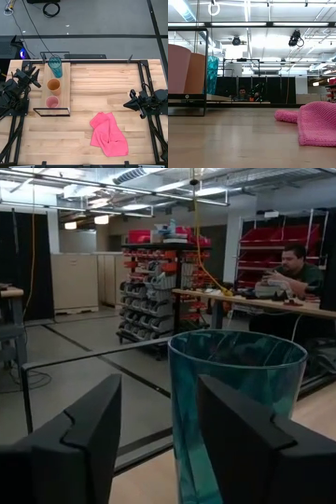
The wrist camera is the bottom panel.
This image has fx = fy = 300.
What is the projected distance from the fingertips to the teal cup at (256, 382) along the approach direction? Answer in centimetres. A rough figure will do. 5 centimetres
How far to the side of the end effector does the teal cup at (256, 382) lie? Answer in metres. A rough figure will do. Right by 0.06 metres
